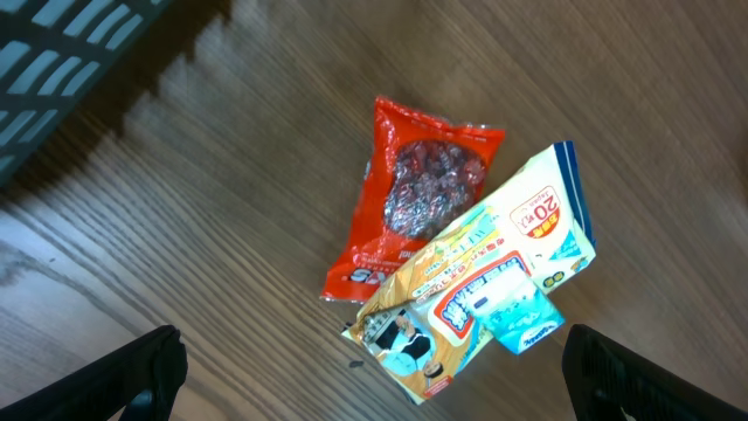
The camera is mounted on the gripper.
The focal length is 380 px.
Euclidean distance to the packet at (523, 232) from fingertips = 220 millimeters
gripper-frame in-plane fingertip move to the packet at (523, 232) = 111 millimeters to the right, then 67 millimeters down
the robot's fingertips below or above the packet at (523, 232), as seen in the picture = below
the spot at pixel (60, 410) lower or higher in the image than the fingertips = lower
